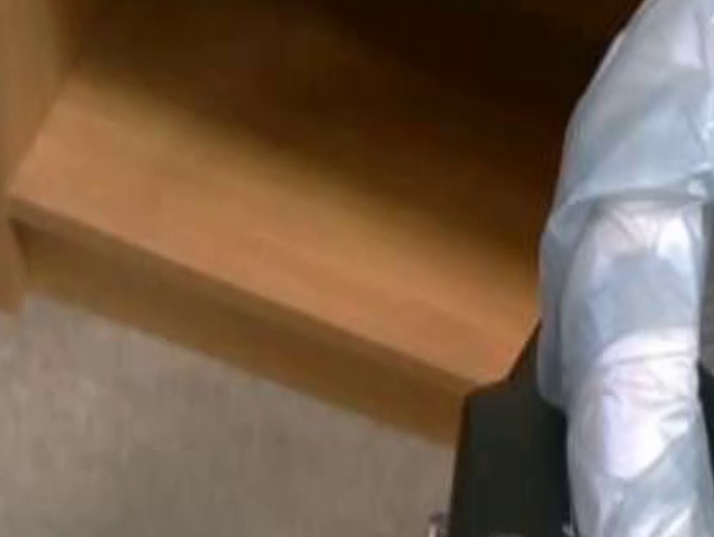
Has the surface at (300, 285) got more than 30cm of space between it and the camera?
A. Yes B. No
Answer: A
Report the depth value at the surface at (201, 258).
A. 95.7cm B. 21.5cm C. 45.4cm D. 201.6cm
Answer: C
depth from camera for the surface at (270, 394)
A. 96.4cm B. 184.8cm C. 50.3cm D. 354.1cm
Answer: C
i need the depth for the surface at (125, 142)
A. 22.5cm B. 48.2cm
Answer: B
